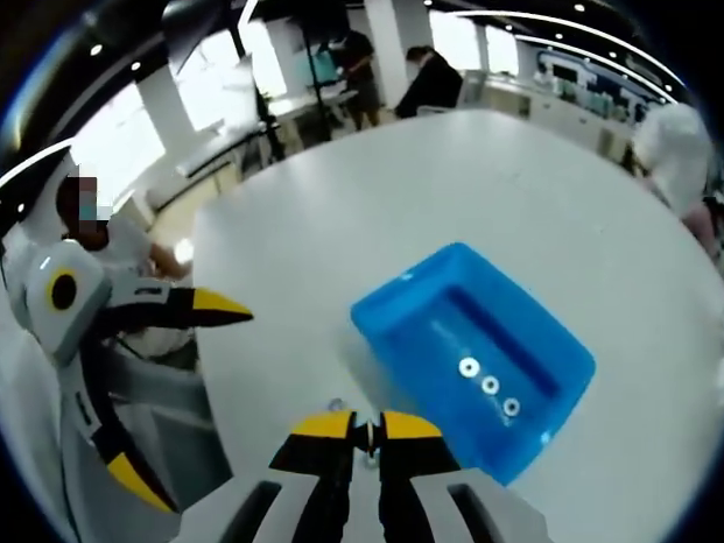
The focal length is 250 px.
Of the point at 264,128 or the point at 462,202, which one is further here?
the point at 264,128

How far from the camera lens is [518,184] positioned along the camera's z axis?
367 millimetres

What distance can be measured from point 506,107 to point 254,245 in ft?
11.682

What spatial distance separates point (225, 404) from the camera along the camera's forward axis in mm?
197

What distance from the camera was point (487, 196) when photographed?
1.151 feet

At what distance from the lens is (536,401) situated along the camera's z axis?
0.149 metres

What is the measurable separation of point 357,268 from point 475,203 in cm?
21.3

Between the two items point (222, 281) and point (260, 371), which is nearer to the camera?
point (260, 371)

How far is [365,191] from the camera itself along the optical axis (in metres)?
0.409

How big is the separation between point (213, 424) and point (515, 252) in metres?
0.407

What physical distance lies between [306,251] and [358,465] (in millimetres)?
264

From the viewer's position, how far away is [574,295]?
0.206m

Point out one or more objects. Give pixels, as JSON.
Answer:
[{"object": "tweezers", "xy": [368, 449]}]

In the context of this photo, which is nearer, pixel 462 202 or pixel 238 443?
pixel 238 443

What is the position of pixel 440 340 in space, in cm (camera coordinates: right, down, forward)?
(7.0, 6.2, 20.8)

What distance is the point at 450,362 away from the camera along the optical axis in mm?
192

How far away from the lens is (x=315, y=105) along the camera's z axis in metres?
1.599

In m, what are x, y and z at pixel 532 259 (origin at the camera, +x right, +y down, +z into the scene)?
(0.210, -0.019, 0.253)
